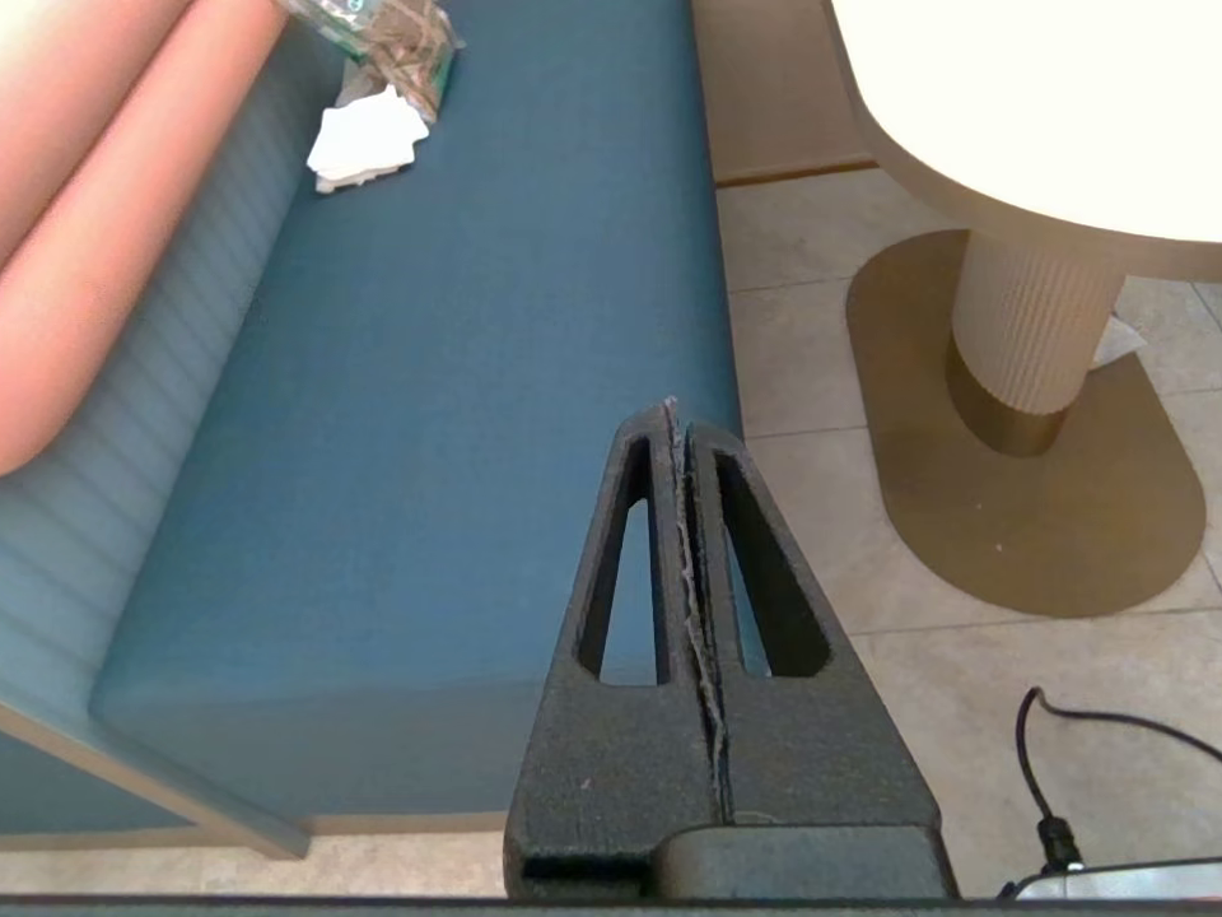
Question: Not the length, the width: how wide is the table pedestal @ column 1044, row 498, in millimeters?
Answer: 411 mm

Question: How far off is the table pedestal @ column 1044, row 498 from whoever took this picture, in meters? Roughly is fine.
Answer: 1.08 m

